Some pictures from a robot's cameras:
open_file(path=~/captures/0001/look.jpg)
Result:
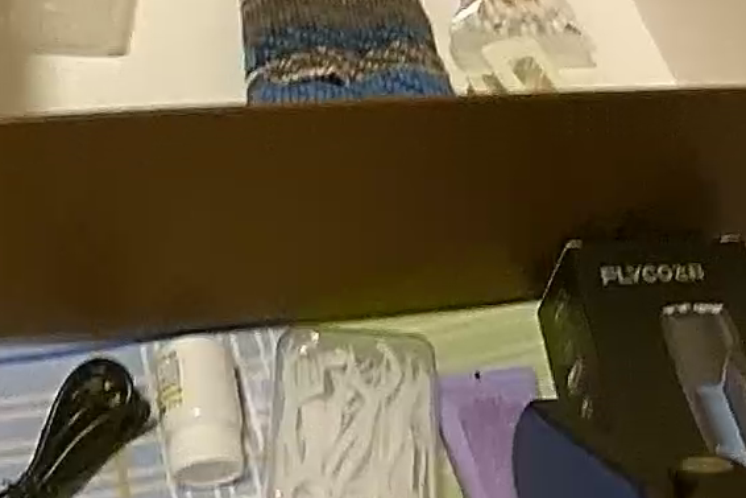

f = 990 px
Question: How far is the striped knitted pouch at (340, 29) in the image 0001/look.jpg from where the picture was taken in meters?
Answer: 0.434 m.

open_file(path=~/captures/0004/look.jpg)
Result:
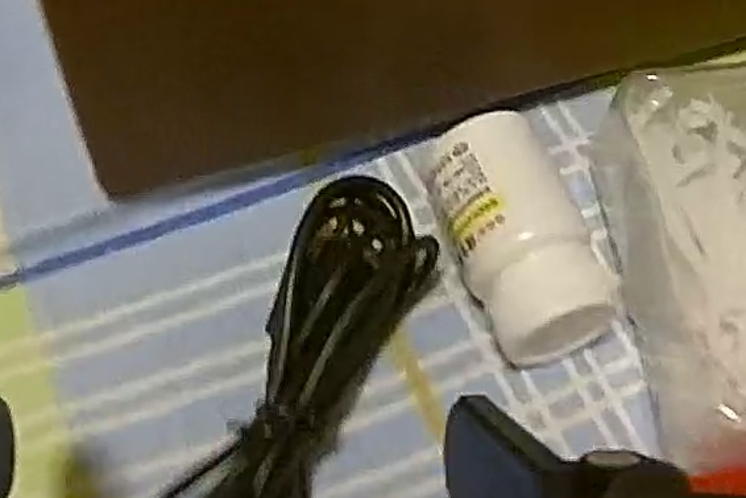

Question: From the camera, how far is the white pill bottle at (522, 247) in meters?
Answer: 0.184 m.

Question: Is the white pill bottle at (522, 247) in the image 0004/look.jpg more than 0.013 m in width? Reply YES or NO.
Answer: YES.

